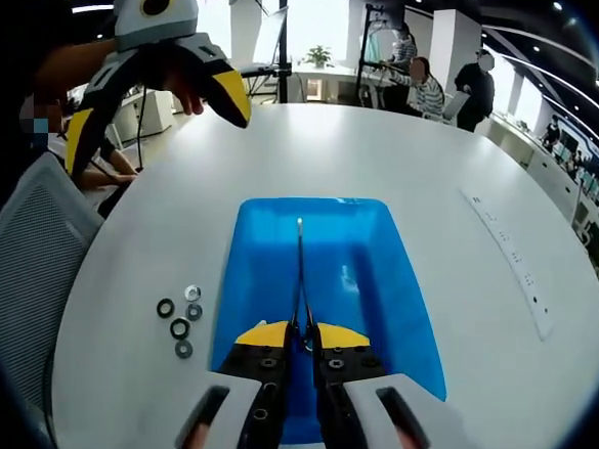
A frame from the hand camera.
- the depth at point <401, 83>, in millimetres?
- Roughly 1560 mm
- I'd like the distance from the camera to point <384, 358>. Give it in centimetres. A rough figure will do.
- Roughly 13 cm
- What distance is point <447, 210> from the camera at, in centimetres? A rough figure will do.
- Roughly 26 cm
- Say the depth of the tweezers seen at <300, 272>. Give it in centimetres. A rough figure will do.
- Roughly 18 cm
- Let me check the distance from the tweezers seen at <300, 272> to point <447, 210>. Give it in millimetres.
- Roughly 233 mm
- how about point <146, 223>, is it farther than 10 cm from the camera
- Yes
